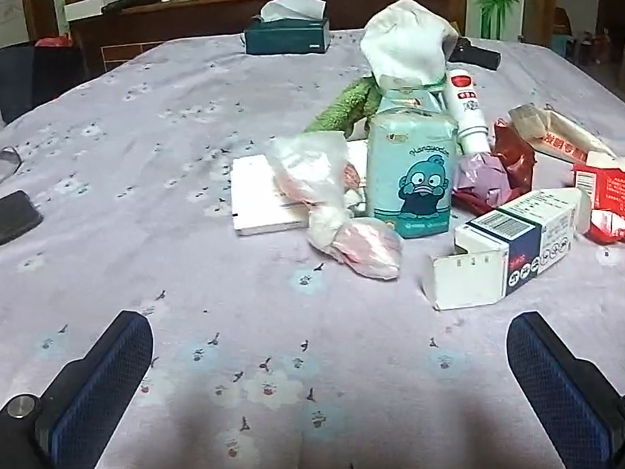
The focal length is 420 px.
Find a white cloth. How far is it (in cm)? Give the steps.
Position in the image: (412, 40)
Endpoints: (363, 34), (446, 62)
Size in the image = √((446 − 363)² + (62 − 34)²) = 88 px
Physical size ≈ 6.1 cm
Depth = focal length × physical size ÷ size in the image = 420 × 6.1 ÷ 88 = 29.1 cm
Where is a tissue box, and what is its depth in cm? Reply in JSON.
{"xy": [290, 33], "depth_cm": 70.5}
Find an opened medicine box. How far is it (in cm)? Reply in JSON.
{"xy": [511, 245], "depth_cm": 20.4}
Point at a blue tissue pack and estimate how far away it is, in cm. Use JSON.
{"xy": [412, 180], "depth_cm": 25.0}
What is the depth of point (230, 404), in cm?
17.0
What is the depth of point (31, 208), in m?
0.31
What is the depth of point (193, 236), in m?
0.29
